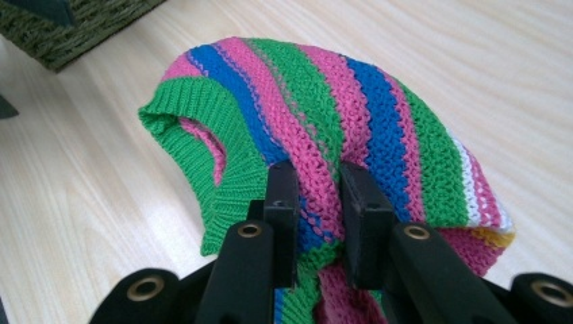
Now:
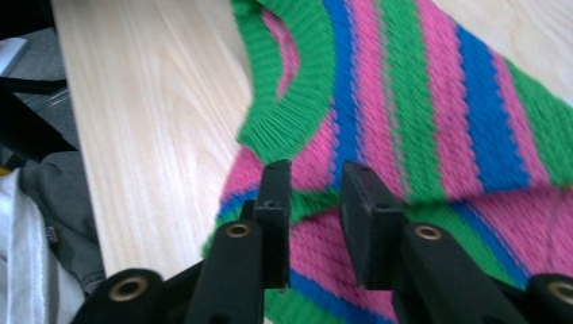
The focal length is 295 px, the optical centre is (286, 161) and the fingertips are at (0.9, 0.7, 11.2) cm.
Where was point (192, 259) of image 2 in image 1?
out of view
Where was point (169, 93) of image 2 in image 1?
[79, 225]
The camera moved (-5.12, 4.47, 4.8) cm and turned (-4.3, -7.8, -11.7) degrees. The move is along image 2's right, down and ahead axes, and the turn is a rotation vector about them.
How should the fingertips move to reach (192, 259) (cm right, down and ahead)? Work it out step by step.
In image 1: out of view, so can't triangulate
Estimated depth ≈ 14.1 cm
Right of the camera = (x - centre x) * depth / focal length = (192 - 286) * 14.1 / 295 = -4.5 cm
Down from the camera = (y - centre y) * depth / focal length = (259 - 161) * 14.1 / 295 = 4.7 cm
Offset = (right, down, depth) - fingertips = (-4.5, 4.7, 14.1) - (0.9, 0.7, 11.2) = (-5.4, 4.0, 2.9) cm
Between the fingers? no
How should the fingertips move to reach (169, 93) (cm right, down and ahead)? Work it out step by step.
In image 1: (79, 225)
Lens distortion: small
Without the rotation = (79, 225) rotated by (4.3, 7.8, 11.7) degrees = (130, 163)
Parallax in y = 163 - 93 = 70 px
Pixels from centre = 163 - 161 = 2 px
Depth = (focal length * move down - pixels from centre * move ahead) / parallax = (295 * 4.47 - 2 * 4.8) / 70 = (1318.65 - 9.6) / 70 = 1309.05 / 70 = 18.7 cm
Right of the camera = (x - centre x) * depth / focal length = (169 - 286) * 18.7 / 295 = -7.4 cm
Down from the camera = (y - centre y) * depth / focal length = (93 - 161) * 18.7 / 295 = -4.3 cm
Offset = (right, down, depth) - fingertips = (-7.4, -4.3, 18.7) - (0.9, 0.7, 11.2) = (-8.3, -5.0, 7.5) cm
Between the fingers? no
